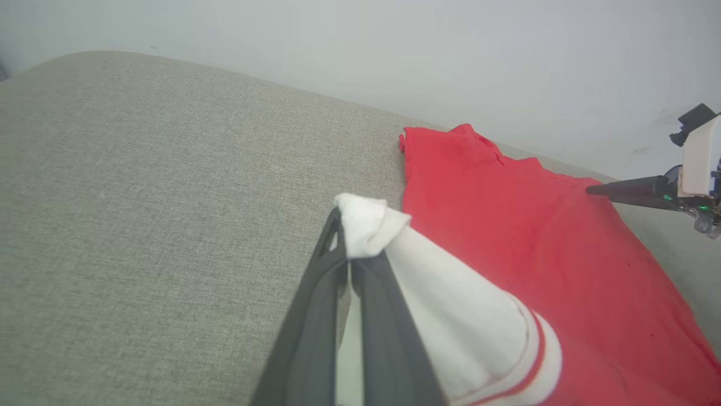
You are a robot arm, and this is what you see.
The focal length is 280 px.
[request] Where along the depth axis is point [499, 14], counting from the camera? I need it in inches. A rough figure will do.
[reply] Around 18in.
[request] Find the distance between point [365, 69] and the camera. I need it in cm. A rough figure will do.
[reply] Around 54cm.
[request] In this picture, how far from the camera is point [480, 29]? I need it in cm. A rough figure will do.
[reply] Around 48cm.
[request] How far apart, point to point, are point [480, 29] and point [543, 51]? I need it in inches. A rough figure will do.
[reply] Around 5in.
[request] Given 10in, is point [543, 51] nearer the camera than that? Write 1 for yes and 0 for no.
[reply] 0
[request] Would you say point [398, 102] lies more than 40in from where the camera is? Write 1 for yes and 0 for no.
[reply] 0
